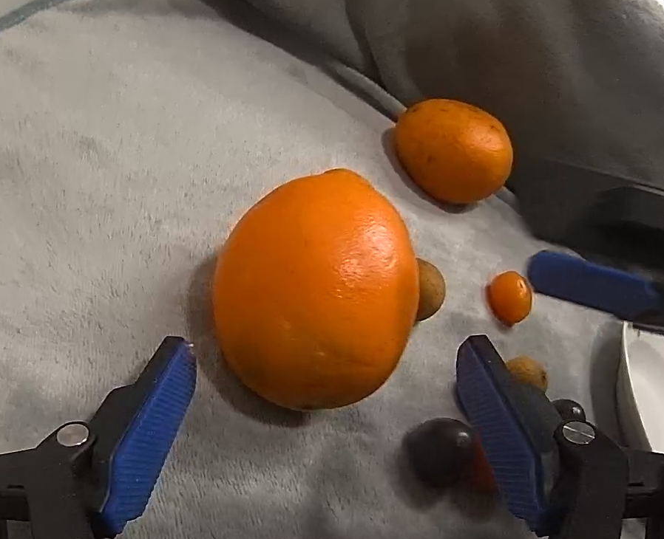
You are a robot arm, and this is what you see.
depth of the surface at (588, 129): 10.6 inches.
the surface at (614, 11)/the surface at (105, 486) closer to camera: The surface at (105, 486).
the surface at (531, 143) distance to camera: 11.6 inches.
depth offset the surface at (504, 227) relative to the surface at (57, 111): 5.6 inches.
